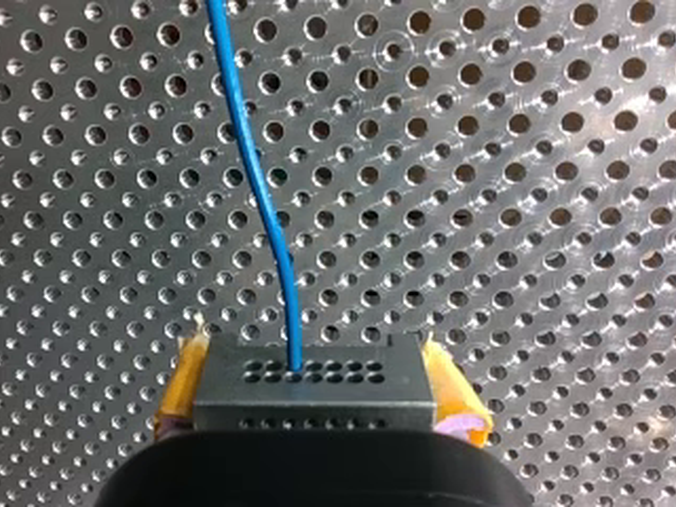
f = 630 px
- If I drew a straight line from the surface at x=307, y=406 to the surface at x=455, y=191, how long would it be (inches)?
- roughly 7.4 inches
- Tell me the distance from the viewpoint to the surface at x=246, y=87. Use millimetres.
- The depth is 264 millimetres.
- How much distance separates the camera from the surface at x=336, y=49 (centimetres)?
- I'd estimate 25.6 centimetres.
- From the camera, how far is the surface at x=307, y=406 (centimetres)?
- I'd say 10.4 centimetres.
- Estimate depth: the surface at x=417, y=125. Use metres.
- 0.269 metres, roughly.
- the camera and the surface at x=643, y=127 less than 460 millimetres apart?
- Yes.
